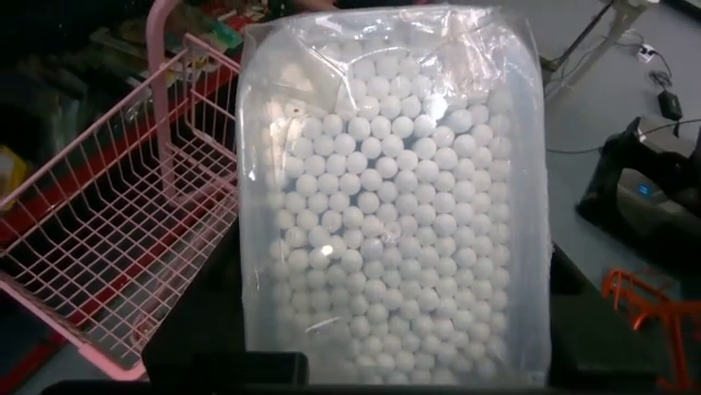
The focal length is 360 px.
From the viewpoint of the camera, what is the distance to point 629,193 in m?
1.437

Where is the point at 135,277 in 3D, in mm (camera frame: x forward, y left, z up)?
(1075, 614, -230)

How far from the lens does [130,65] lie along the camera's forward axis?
885 mm

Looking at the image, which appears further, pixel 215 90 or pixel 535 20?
pixel 535 20

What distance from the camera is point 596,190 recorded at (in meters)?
1.549

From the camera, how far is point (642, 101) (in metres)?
2.057

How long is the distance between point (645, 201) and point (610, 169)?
21.1cm

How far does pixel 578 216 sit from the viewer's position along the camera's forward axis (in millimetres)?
1567

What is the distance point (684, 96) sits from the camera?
85.21 inches

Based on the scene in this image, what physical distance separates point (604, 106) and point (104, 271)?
2.384 m

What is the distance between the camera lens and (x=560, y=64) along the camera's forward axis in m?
2.054

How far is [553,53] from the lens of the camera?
210.8cm

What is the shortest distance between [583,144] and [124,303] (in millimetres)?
2050

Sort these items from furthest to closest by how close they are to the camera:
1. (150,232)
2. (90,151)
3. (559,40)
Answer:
1. (559,40)
2. (150,232)
3. (90,151)

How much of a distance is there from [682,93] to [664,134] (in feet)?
2.739

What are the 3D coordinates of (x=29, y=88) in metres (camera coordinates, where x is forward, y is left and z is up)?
(0.786, 0.674, 0.237)

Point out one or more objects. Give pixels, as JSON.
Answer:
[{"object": "pink wire cart", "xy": [110, 241]}]

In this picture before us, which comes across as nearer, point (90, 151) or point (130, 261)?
point (90, 151)
